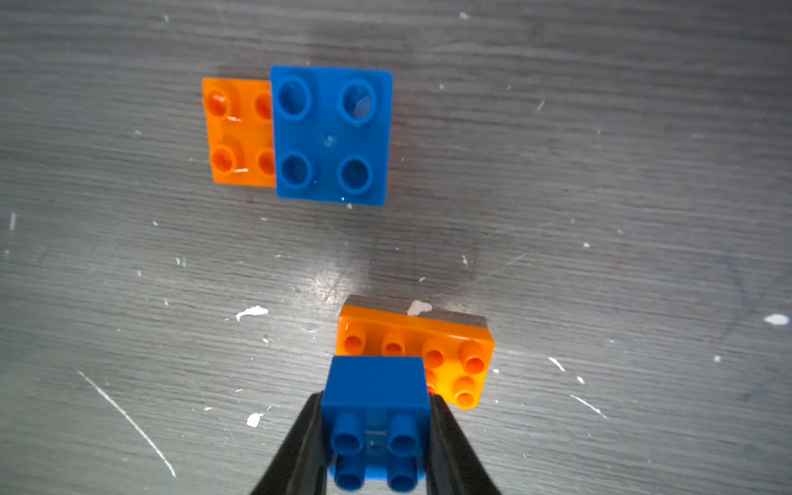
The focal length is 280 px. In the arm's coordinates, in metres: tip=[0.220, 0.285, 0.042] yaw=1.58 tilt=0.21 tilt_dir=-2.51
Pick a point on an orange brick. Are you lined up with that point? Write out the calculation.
Orange brick: pixel (455, 347)
Spot straight below the gripper: (388, 407)
Gap right in the picture ≈ 0.024 m
Gap up in the picture ≈ 0.009 m
Picture right, in the arm's axes = (cos(yaw), sin(yaw)) = (cos(1.58), sin(1.58)) = (-0.009, 1.000)
Picture up, in the arm's axes = (-sin(yaw), cos(yaw)) = (-1.000, -0.009)
Move = gap right × picture right + gap up × picture up = 0.024 × (-0.009, 1.000) + 0.009 × (-1.000, -0.009) = (-0.009, 0.024) m
New position = tip + move = (0.220, 0.285) + (-0.009, 0.024) = (0.211, 0.309) m
Length of the move = √((-0.009)² + 0.024²) = 0.026 m
Lined up (within 0.02 m)? 0.026 ≥ 0.02, so no
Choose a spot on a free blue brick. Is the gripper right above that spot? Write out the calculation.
Free blue brick: pixel (331, 105)
Spot straight below the gripper: (388, 407)
Gap right in the picture ≈ -0.015 m
Gap up in the picture ≈ 0.088 m
Picture right, in the arm's axes = (cos(yaw), sin(yaw)) = (cos(1.58), sin(1.58)) = (-0.009, 1.000)
Picture up, in the arm's axes = (-sin(yaw), cos(yaw)) = (-1.000, -0.009)
Move = gap right × picture right + gap up × picture up = -0.015 × (-0.009, 1.000) + 0.088 × (-1.000, -0.009) = (-0.088, -0.016) m
New position = tip + move = (0.220, 0.285) + (-0.088, -0.016) = (0.132, 0.269) m
Length of the move = √((-0.088)² + (-0.016)²) = 0.089 m
Lined up (within 0.02 m)? 0.089 ≥ 0.02, so no
